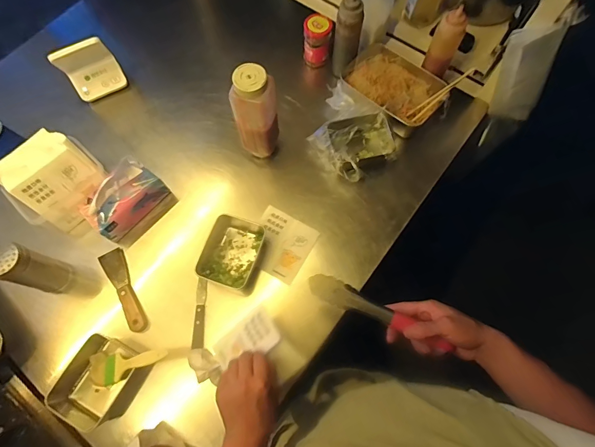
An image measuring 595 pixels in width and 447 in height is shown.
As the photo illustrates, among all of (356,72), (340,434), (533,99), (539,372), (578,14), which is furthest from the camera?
(356,72)

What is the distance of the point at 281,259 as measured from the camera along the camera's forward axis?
27.21 inches

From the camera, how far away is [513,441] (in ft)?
0.878

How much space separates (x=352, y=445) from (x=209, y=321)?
419 mm

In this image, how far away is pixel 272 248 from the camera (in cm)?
69.0

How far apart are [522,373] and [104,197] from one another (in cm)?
74.7

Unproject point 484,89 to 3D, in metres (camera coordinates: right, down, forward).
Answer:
(0.448, -0.320, 0.826)

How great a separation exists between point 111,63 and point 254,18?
1.959 ft

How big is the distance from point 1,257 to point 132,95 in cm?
46.9

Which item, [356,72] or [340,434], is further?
[356,72]

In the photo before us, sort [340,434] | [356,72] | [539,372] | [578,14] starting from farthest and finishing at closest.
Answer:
[356,72], [578,14], [539,372], [340,434]

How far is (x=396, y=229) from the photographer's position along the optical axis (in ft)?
2.406

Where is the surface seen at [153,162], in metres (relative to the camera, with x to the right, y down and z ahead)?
(-0.326, -0.139, 0.778)

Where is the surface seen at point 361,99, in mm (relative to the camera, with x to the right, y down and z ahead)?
(147, -282, 787)

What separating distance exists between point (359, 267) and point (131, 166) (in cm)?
51.1

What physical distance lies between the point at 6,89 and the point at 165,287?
0.556 m

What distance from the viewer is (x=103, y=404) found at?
2.071 feet

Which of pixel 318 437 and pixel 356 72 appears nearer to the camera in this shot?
pixel 318 437

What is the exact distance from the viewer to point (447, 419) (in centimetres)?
30.7

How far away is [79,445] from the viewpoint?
59.3cm

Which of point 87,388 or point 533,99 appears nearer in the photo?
point 87,388

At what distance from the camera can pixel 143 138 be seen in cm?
79.5

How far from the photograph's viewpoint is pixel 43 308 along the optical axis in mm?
696
